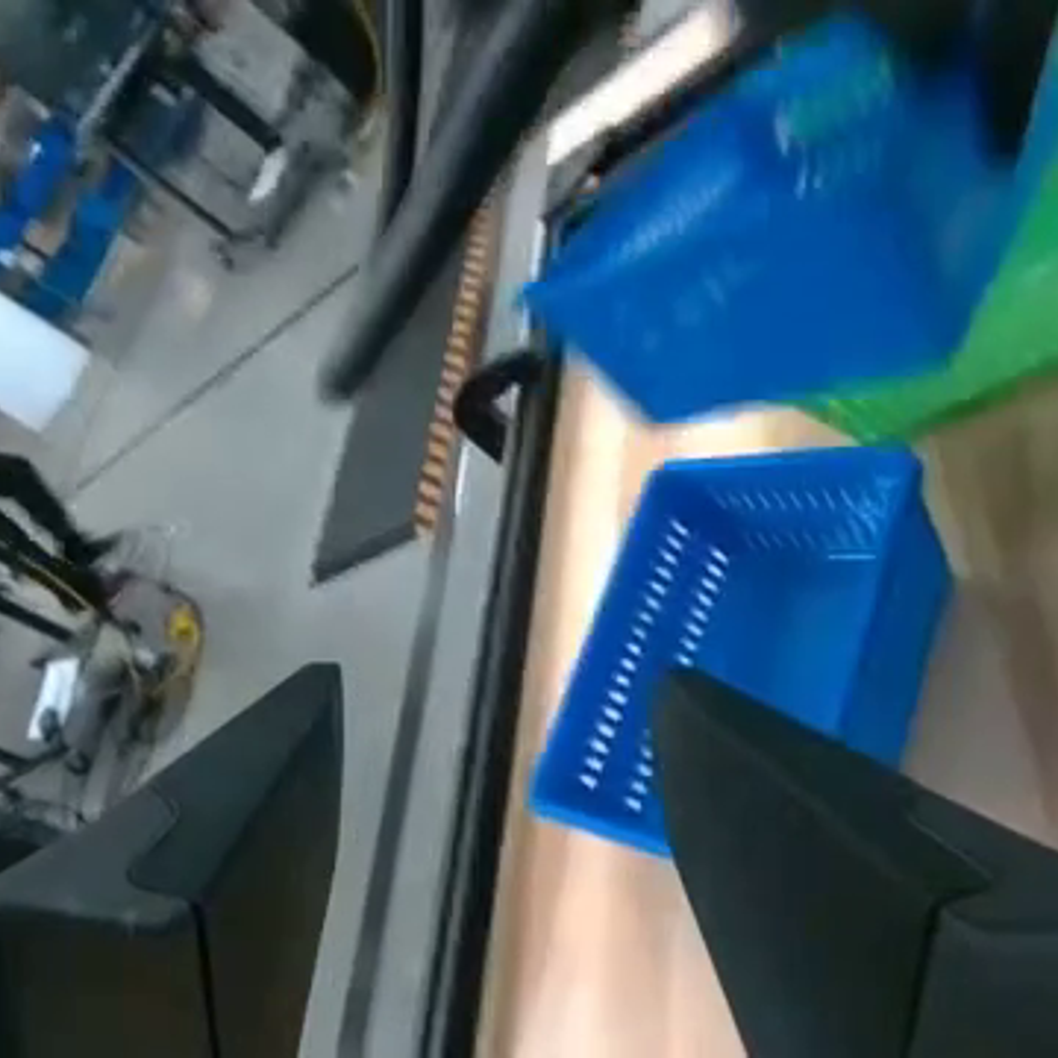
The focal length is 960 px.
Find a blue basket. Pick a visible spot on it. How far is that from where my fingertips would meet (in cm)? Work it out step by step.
Where the fingertips would meet: at (501, 704), depth: about 11.0 cm
Blue basket: at (774, 592), depth: about 39.9 cm
Ahead = object depth - fingertip depth = 39.9 - 11.0 = 28.9 cm
Right of the fingertips: about 14.1 cm
Down from the fingertips: about 0.4 cm
Distance = sqrt(ahead^2 + right^2 + down^2) = sqrt(28.9^2 + 14.1^2 + 0.4^2) = 32.2 cm
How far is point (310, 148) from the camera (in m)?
4.359
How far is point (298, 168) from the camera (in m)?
4.387
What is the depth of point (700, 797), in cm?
9.1
